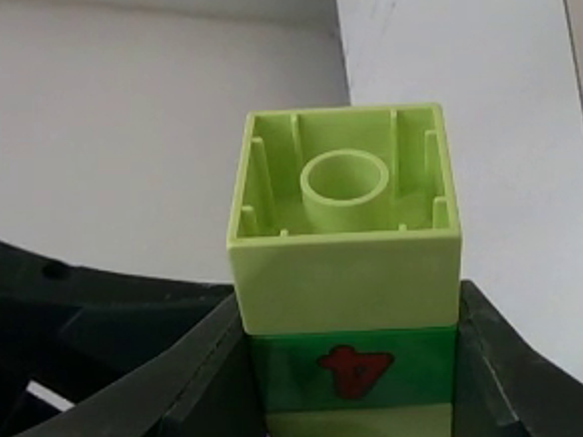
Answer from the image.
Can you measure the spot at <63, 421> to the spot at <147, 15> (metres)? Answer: It comes to 0.836 m.
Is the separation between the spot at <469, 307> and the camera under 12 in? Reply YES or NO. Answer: YES
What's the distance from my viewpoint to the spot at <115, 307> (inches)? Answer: 7.4 in or so.
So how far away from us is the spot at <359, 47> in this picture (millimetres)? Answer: The spot at <359, 47> sits about 815 mm away.
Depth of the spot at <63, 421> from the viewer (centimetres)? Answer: The depth is 8.9 cm.
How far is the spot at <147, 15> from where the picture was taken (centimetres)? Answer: The camera is 87.8 cm from the spot at <147, 15>.
